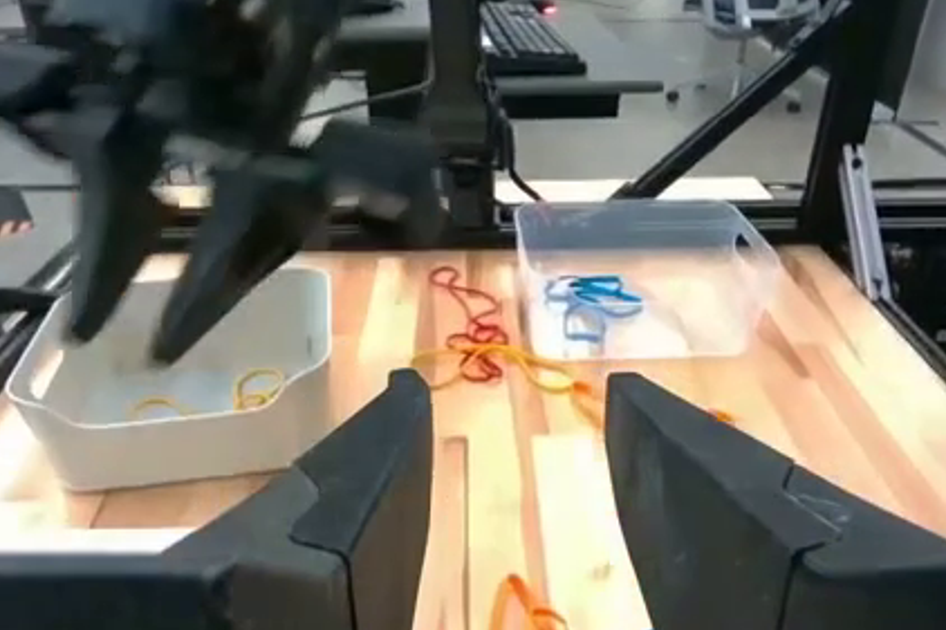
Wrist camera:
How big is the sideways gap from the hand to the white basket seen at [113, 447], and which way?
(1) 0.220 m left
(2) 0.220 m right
1
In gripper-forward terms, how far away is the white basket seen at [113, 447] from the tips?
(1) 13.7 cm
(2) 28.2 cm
2
